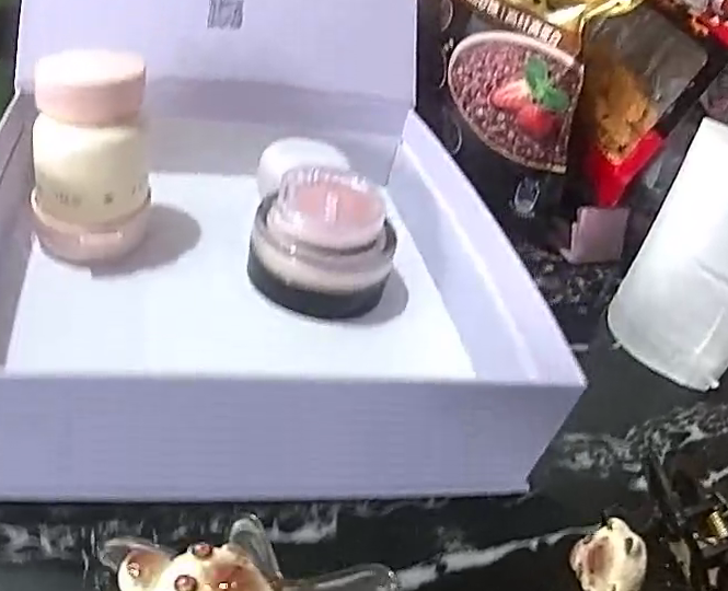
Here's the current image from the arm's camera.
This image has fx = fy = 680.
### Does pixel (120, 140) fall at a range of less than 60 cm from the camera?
Yes

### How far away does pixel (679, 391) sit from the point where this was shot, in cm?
34.5 cm

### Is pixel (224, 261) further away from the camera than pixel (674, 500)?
Yes

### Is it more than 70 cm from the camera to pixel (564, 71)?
No

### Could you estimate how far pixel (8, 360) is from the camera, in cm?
23.8 cm

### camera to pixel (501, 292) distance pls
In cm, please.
28.8 cm

